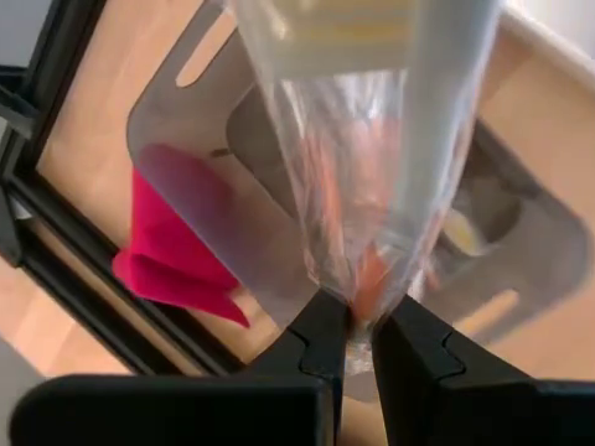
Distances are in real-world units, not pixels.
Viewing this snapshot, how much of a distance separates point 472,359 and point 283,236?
8.91 inches

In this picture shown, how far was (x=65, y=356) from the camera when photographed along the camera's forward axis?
0.386 meters

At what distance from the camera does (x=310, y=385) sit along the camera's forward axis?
0.036m

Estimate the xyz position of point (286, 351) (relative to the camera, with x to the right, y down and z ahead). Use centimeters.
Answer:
(-0.2, 2.1, 6.6)

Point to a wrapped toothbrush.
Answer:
(350,186)

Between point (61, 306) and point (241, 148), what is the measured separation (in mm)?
217

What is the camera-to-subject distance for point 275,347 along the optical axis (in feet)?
0.223

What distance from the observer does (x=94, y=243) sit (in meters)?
0.335

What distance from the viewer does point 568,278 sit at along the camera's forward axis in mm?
229

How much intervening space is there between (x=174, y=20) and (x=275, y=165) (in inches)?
4.58

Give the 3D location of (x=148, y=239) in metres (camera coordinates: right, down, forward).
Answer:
(-0.084, 0.010, 0.230)

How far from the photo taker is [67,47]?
0.290 metres

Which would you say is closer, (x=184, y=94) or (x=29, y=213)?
(x=184, y=94)

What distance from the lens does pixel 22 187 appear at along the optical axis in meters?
0.334

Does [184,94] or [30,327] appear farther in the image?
[30,327]

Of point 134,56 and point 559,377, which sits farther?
point 134,56

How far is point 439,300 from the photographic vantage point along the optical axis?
0.849 ft

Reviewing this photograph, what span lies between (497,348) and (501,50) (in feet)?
0.599
